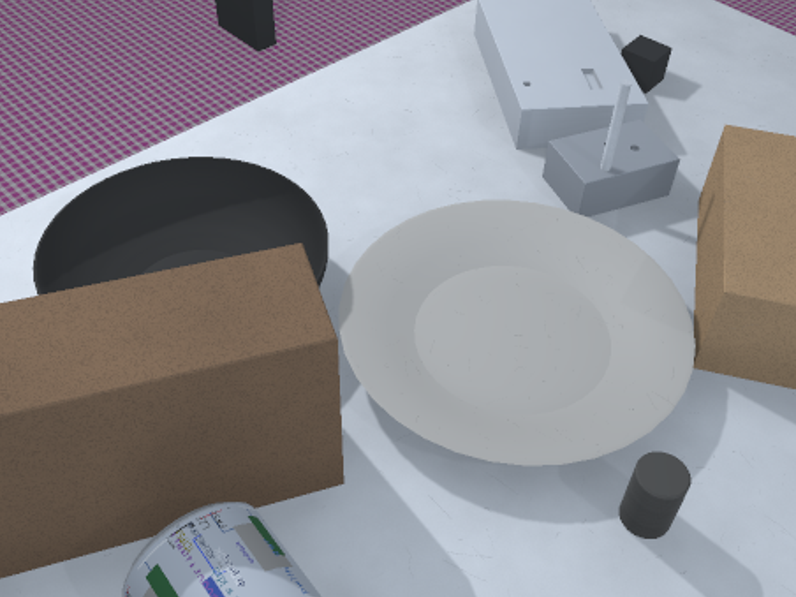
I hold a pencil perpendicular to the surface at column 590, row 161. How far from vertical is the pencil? 1 degree.
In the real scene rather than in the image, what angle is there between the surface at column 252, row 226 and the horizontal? 30 degrees.
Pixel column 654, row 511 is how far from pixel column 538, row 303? 16.2cm.
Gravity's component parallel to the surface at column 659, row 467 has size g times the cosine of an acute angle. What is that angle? 90 degrees.
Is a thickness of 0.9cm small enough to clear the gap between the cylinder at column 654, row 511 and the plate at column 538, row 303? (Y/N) Y.
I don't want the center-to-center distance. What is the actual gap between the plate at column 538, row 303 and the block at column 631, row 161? 1.9cm.
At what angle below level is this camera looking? 46 degrees.
